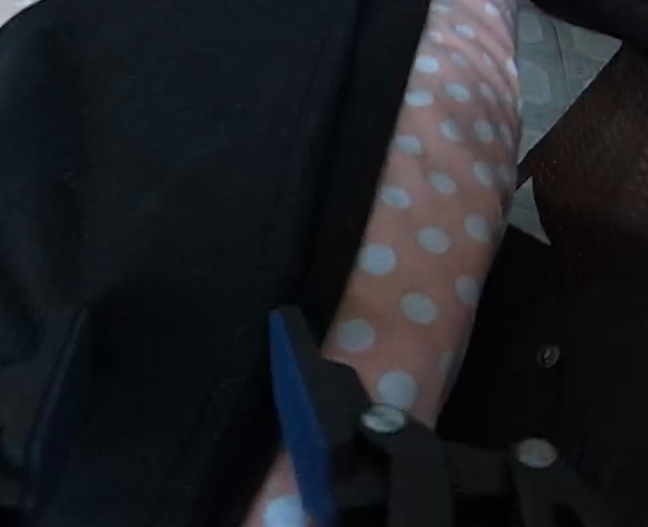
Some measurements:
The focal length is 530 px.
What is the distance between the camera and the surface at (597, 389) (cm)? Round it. 19
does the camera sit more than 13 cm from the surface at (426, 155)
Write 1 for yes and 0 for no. 1
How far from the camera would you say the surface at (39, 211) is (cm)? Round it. 13
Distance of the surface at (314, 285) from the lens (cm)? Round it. 14
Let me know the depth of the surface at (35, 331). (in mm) 112
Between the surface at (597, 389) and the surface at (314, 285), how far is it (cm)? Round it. 13
